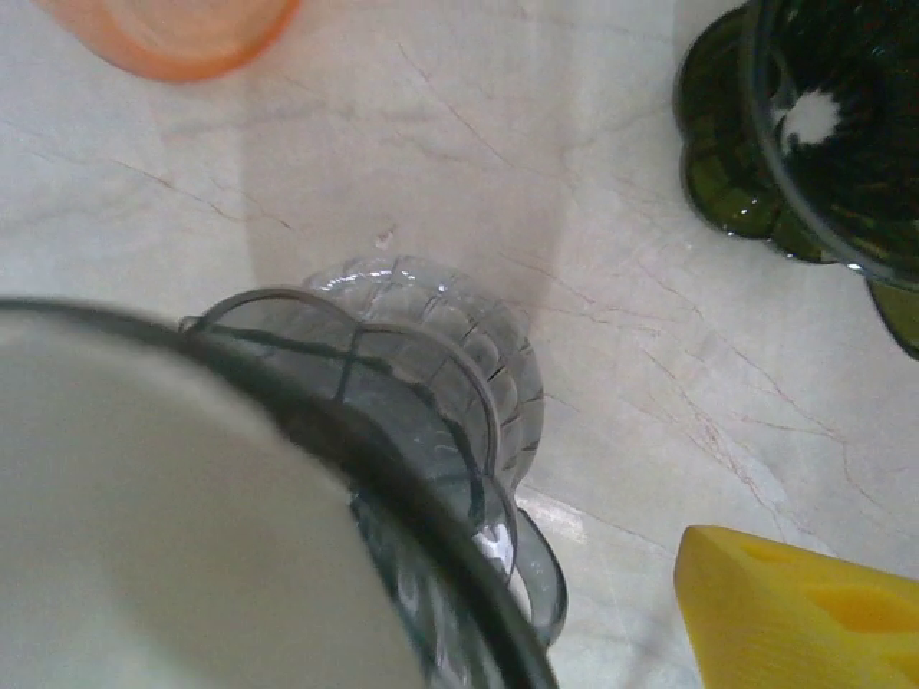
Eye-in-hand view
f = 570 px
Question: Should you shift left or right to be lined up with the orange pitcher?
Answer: Left

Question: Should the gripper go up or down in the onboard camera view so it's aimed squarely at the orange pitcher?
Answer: Up

